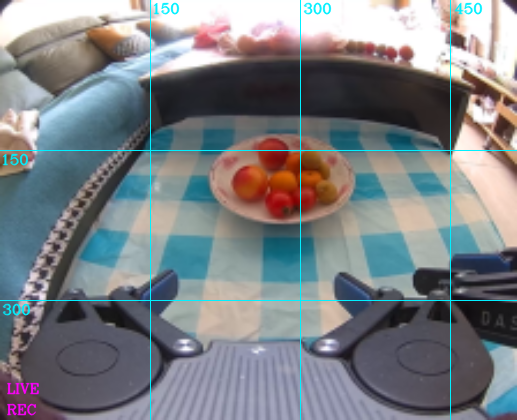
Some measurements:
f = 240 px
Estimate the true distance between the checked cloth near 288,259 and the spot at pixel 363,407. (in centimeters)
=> The distance from the checked cloth near 288,259 to the spot at pixel 363,407 is 21.6cm.
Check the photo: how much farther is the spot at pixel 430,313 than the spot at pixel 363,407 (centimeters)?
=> From the viewpoint, the spot at pixel 430,313 is farther than the spot at pixel 363,407 by approximately 3.3cm.
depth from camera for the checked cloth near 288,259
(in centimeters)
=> Looking through the camera, the checked cloth near 288,259 is about 25.2cm away.
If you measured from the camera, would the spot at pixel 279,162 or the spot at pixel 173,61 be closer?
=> Out of the spot at pixel 279,162 and the spot at pixel 173,61, closest to the camera is the spot at pixel 279,162.
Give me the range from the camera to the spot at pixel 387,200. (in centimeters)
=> The distance from the camera to the spot at pixel 387,200 is 29.6cm.
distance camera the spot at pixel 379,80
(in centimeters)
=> The distance from the camera to the spot at pixel 379,80 is 33.5cm.
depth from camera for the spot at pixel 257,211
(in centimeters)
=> Along the camera's viewing axis, the spot at pixel 257,211 is 28.5cm out.
